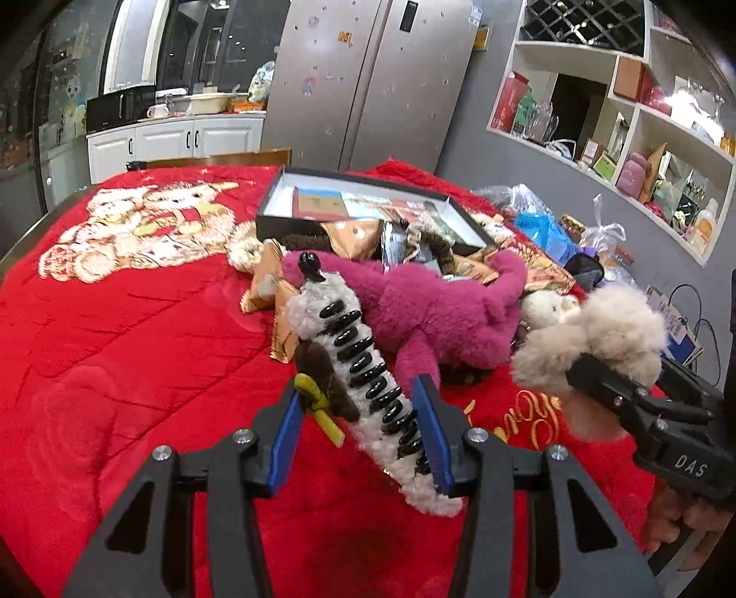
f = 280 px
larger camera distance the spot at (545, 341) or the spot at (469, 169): the spot at (469, 169)
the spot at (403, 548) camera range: 11 cm
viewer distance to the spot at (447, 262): 29 cm
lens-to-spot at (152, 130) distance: 112 cm
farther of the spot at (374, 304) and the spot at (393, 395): the spot at (374, 304)
